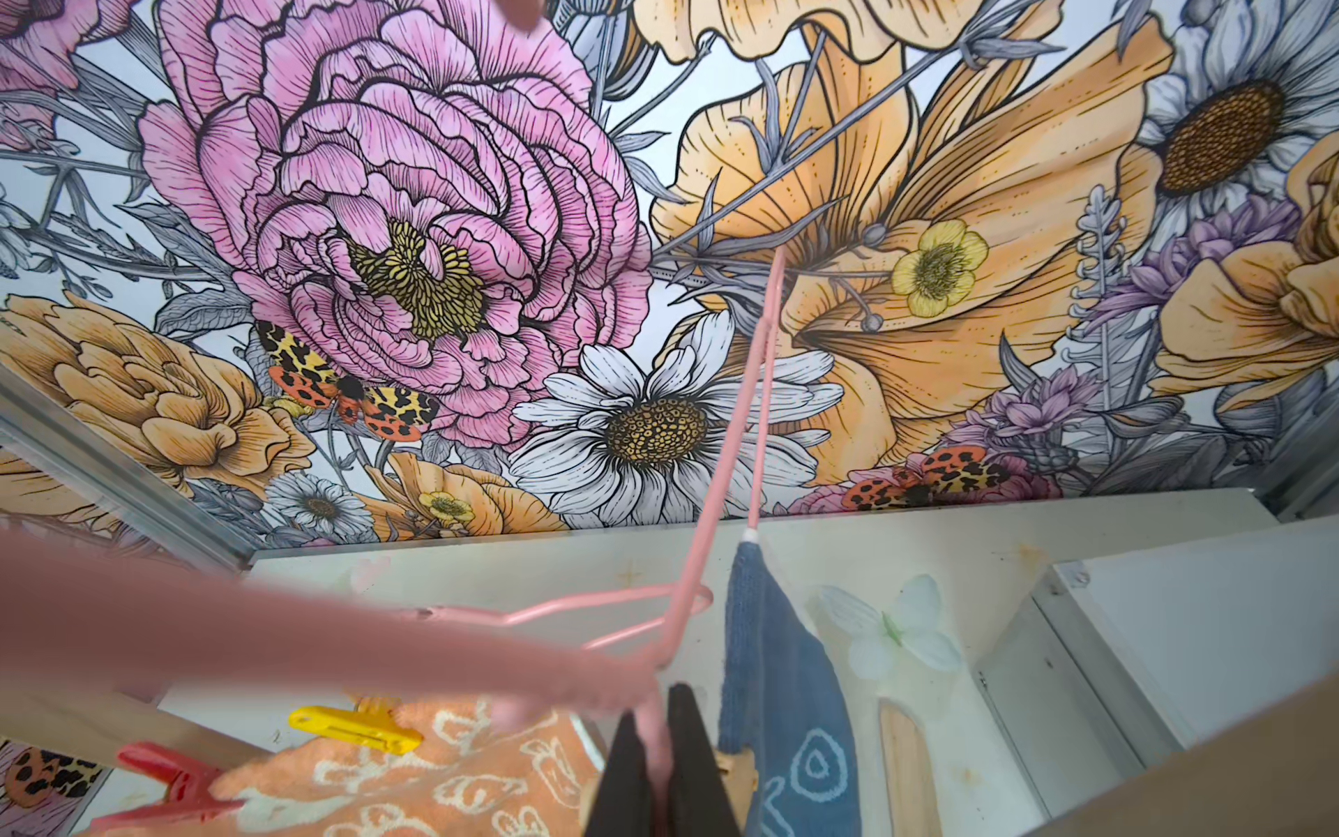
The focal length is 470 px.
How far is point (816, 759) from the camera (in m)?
0.190
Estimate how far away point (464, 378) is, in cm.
41.8
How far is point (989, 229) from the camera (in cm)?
30.3
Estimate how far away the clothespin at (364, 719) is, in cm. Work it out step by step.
Real span: about 4.4 cm
Edge pixels: (312, 706), (419, 733)
Apparent span = sqrt((419 - 312)^2 + (733 - 706)^2) = 110 px
Distance from the camera = focal length * real span / apparent span = 470 * 4.4 / 110 = 18.8 cm
